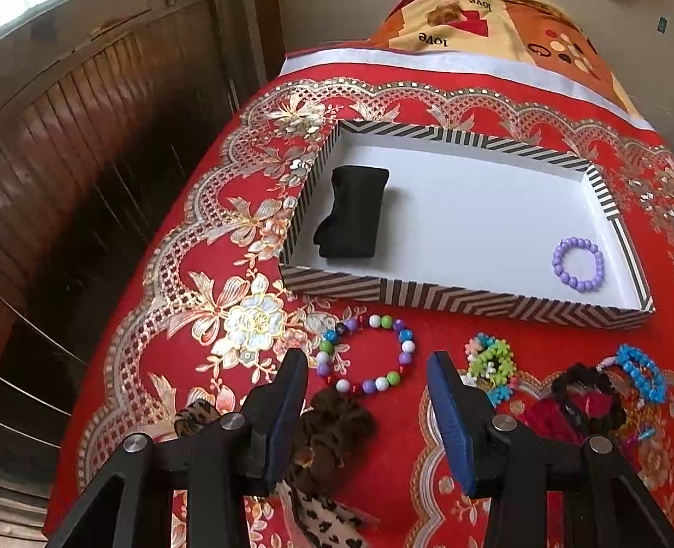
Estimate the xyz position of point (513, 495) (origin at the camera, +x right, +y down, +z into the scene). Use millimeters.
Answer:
(34, 45, 50)

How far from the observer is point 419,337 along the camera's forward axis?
0.247 meters

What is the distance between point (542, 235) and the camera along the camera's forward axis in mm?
295

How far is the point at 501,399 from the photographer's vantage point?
0.678 feet

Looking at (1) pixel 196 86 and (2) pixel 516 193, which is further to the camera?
(1) pixel 196 86

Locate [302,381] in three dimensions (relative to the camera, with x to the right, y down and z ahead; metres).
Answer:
(-0.011, 0.034, 0.103)

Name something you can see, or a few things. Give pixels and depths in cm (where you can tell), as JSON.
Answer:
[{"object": "blue bead bracelet", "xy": [641, 373]}, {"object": "black scrunchie", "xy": [585, 397], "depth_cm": 18.5}, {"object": "multicoloured bead bracelet", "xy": [364, 354]}, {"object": "black pouch", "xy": [351, 216], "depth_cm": 28.1}, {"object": "green flower bracelet", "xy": [491, 354]}, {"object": "folded blanket", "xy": [480, 31], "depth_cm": 45.4}]

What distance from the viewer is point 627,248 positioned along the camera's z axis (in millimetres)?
245

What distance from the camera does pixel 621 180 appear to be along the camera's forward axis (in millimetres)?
355

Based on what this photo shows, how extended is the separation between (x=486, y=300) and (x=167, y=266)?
292 millimetres

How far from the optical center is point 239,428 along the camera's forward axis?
0.247 feet

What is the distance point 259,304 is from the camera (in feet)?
0.906

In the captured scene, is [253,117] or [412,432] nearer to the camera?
[412,432]

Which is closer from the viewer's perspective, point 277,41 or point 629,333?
point 629,333

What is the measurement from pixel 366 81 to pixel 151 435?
1.698 ft

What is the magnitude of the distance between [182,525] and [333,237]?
10.15 inches

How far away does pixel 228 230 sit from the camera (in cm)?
33.2

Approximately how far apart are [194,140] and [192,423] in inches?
22.06
